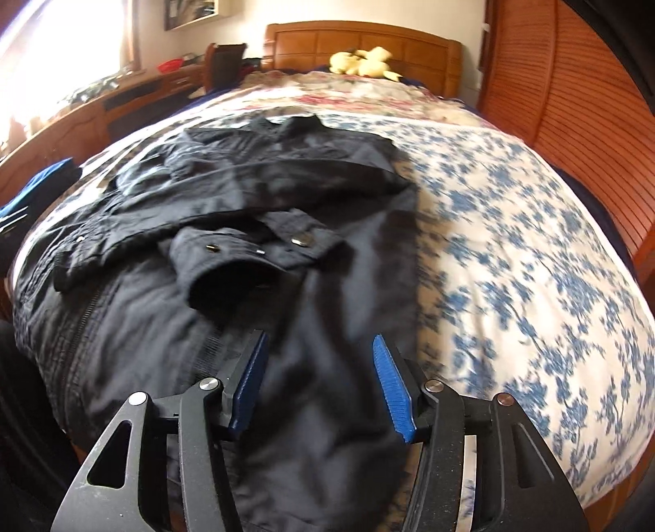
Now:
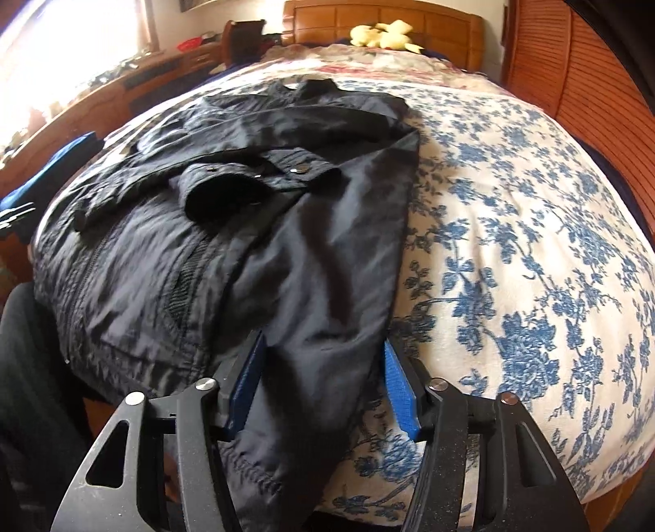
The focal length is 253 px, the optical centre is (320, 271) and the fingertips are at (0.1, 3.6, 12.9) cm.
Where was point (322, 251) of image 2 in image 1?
[344, 347]
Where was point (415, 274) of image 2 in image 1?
[428, 357]
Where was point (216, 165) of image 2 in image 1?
[214, 237]
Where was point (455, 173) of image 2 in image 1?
[449, 228]
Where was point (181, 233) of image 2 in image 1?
[186, 323]
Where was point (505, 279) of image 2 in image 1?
[503, 348]
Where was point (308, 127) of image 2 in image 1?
[306, 184]
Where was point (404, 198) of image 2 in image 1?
[413, 275]
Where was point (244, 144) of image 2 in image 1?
[239, 204]
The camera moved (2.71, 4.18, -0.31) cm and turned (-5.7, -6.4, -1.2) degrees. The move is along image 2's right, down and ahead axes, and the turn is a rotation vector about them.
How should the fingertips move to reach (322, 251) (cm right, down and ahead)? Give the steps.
Match in image 1: (344, 347)
Lens distortion: small
With the camera's turn undone = (344, 347) rotated by (5.7, 6.4, 1.2) degrees = (371, 322)
Parallax in y = 322 − 251 = 71 px
Pixels from centre = 322 − 271 = 51 px
Depth = (focal length × move down − pixels from centre × move ahead) ÷ parallax = (253 × 4.18 − 51 × (-0.31)) ÷ 71 = (1057.54 − (-15.81)) ÷ 71 = 1073.35 ÷ 71 = 15.1 cm
Right of the camera = (x − centre x) × depth ÷ focal length = (322 − 320) × 15.1 ÷ 253 = 0.1 cm
Down from the camera = (y − centre y) × depth ÷ focal length = (251 − 271) × 15.1 ÷ 253 = -1.2 cm
Offset = (right, down, depth) − fingertips = (0.1, -1.2, 15.1) − (0.1, 3.6, 12.9) = (0.0, -4.8, 2.2) cm
Between the fingers? no
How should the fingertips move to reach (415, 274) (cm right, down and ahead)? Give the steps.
Match in image 1: (428, 357)
Lens distortion: too large to triangulate
Depth ≈ 14.7 cm
Right of the camera ≈ 5.8 cm
Down from the camera ≈ 0.2 cm
Offset = (right, down, depth) − fingertips = (5.8, 0.2, 14.7) − (0.1, 3.6, 12.9) = (5.7, -3.4, 1.8) cm
Between the fingers? no
